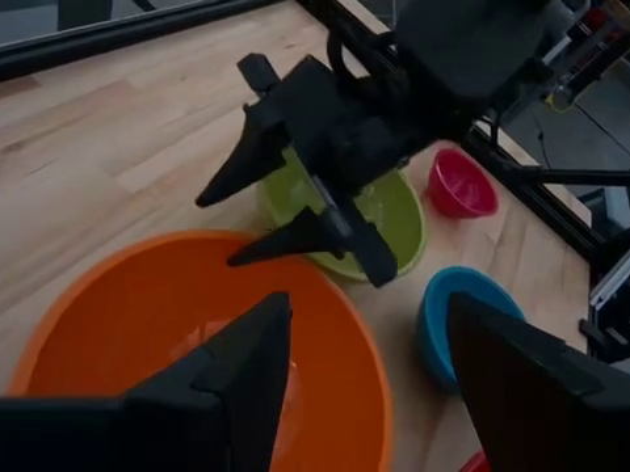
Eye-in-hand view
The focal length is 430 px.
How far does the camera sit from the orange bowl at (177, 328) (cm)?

about 31.9cm

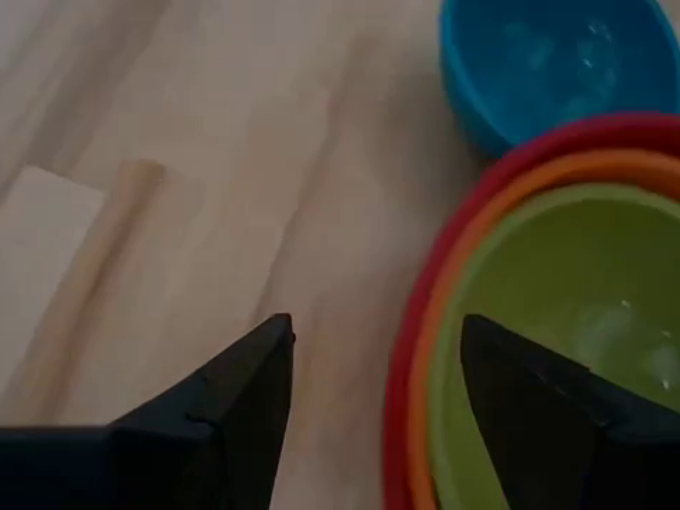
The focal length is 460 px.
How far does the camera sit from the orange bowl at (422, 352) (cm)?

about 16.7cm

